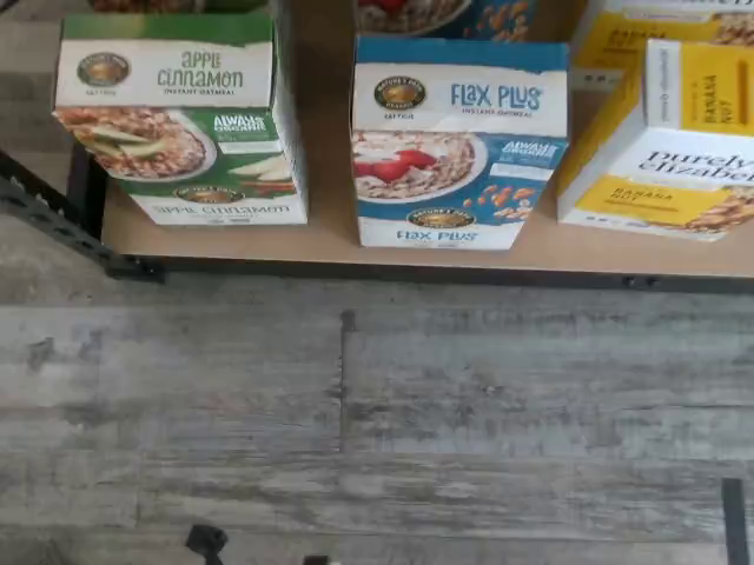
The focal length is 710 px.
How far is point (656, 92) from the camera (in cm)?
41.0
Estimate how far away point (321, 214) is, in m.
0.60
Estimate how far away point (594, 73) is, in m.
0.59
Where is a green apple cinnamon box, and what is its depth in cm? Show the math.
Location: (179, 102)
Edge pixels: (58, 119), (295, 119)
Apparent size = 295 - 58 = 237 px
True size: about 14.3 cm
Depth = focal length * true size / apparent size = 710 * 14.3 / 237 = 42.8 cm
